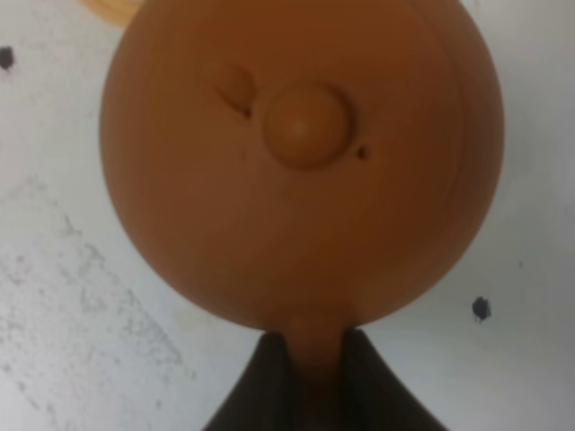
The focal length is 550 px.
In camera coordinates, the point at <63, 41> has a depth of 9.1 inches.
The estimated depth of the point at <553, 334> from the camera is 10.0 inches.
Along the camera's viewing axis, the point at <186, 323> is 9.2 inches out.
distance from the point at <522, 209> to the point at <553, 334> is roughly 2.3 inches
